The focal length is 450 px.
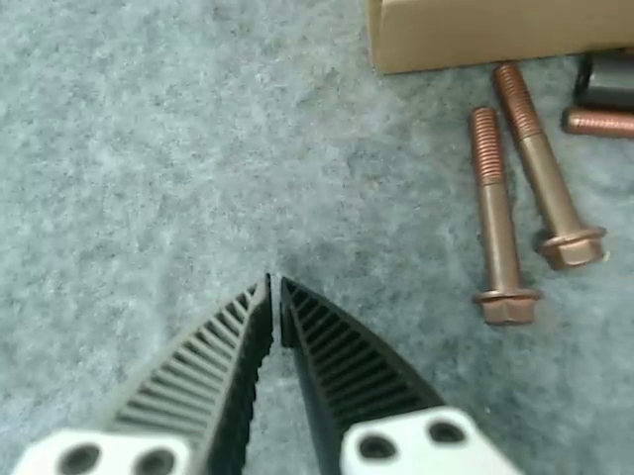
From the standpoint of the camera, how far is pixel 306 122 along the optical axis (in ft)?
0.511

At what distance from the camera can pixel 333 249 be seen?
14.6 centimetres

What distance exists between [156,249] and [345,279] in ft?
0.210

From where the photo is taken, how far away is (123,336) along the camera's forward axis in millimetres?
146

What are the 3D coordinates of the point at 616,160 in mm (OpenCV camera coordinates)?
(97, -24, 142)

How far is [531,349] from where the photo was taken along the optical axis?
0.442ft

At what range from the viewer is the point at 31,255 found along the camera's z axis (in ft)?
0.505

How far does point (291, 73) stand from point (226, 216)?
0.056 metres

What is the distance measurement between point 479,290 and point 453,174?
0.038m

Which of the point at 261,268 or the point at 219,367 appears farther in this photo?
the point at 261,268

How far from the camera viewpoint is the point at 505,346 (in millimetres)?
136

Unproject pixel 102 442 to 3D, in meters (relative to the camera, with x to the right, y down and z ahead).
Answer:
(-0.033, 0.033, 0.072)

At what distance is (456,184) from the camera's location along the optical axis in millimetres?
146

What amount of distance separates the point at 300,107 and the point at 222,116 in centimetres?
2.8

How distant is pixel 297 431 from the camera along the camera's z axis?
13.8cm

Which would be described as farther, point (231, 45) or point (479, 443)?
point (231, 45)

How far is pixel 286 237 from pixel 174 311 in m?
0.043

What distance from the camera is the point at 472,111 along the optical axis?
145 mm

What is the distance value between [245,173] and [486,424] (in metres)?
0.108

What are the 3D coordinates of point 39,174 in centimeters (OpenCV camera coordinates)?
(-9.6, -2.2, 16.0)
